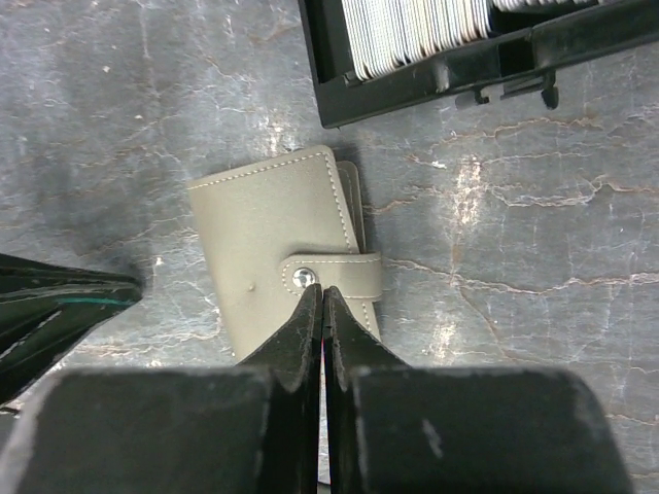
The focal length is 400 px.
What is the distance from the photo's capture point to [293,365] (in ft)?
0.26

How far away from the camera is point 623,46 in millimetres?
83

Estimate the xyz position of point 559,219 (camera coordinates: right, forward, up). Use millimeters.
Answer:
(98, 169, 12)

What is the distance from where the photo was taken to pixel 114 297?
0.20 meters

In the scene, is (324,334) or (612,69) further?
(612,69)

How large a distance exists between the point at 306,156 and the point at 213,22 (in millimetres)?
74

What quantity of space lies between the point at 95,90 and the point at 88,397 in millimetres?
207

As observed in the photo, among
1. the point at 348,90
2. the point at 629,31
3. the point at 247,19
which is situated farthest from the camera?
the point at 247,19

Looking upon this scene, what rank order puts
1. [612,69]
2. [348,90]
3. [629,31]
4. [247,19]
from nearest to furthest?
[629,31]
[348,90]
[612,69]
[247,19]

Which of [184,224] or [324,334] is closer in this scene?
[324,334]

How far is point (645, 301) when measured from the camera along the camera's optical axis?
171 mm

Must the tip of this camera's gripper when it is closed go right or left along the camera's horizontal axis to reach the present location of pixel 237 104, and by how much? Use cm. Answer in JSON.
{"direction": "left", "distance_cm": 3.9}

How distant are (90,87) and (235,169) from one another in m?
0.09

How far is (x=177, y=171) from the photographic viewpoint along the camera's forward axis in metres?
0.20

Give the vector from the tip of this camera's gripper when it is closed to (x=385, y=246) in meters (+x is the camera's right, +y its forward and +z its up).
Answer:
(0.029, 0.038, 0.019)

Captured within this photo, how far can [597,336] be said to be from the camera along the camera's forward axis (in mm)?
179

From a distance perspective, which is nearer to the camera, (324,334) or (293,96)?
(324,334)

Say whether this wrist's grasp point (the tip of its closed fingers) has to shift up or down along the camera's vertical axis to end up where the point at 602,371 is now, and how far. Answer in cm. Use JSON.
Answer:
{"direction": "down", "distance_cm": 3.9}

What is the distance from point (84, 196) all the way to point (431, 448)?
0.760 ft

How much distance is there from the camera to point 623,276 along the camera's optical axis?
17.0 cm

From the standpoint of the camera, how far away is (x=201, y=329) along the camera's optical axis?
22.2cm

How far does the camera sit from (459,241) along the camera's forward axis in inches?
7.08

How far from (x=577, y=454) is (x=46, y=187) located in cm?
25.7

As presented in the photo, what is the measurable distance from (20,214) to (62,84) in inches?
3.13

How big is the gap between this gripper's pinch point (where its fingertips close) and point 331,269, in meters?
0.03

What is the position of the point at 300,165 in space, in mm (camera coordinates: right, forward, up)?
(-11, 166, 34)

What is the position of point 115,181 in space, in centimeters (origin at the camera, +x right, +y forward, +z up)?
(-10.9, 20.6, 3.4)
